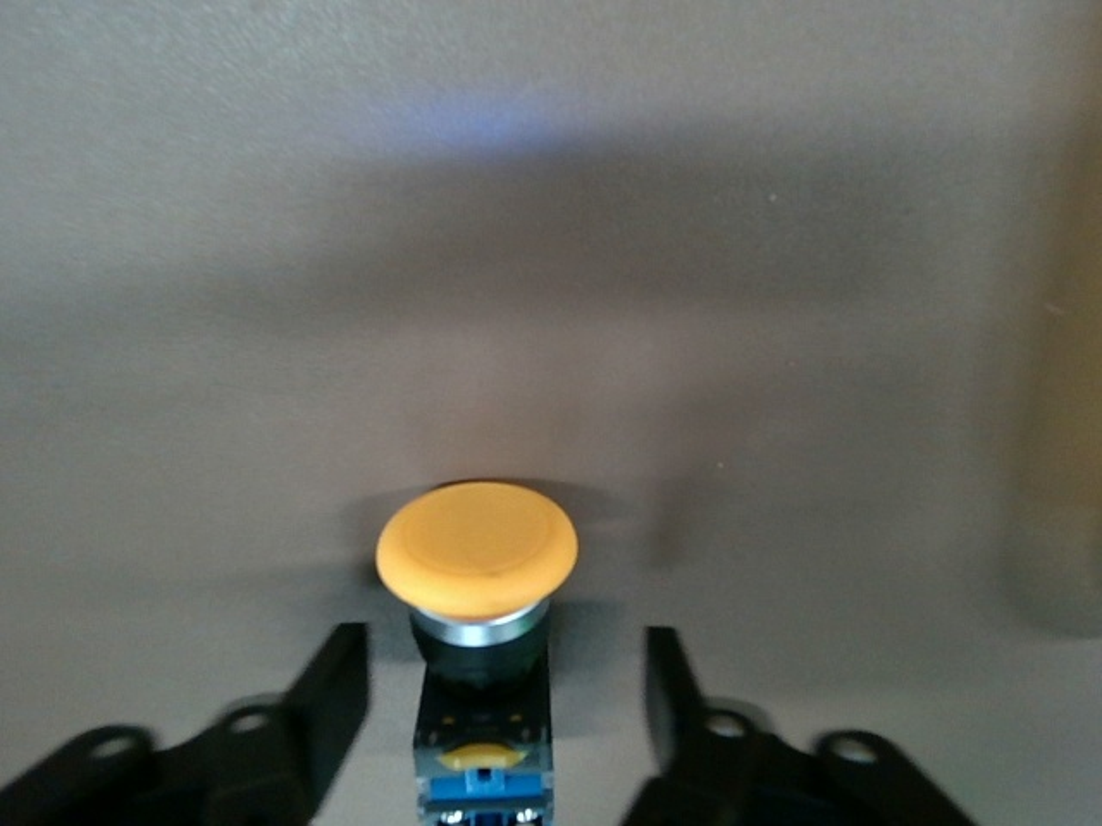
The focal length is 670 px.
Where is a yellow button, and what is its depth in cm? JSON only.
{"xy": [472, 551], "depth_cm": 12.4}
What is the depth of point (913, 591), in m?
0.16
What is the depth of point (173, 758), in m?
0.11
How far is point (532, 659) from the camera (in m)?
0.14
